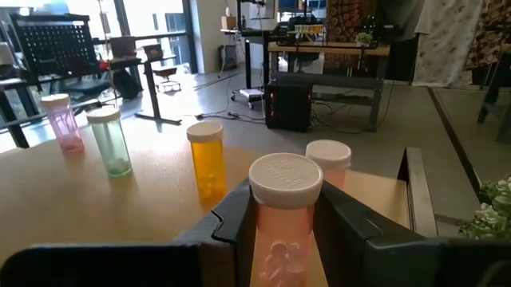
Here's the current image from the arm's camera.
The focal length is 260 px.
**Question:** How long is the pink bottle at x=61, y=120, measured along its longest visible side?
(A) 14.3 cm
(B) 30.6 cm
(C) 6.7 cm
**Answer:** C

